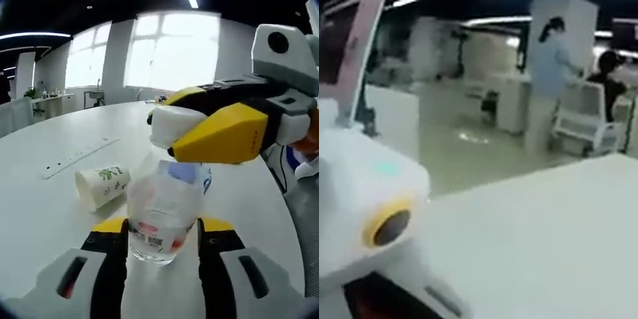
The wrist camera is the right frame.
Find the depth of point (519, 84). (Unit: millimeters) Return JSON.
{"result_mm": 4166}

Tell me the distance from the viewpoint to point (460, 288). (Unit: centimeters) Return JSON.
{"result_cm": 37.5}

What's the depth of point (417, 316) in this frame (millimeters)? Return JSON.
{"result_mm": 173}

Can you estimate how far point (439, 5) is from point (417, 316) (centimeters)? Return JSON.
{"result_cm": 517.1}

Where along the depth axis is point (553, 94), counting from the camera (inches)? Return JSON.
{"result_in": 136.5}

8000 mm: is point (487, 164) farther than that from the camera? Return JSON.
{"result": false}

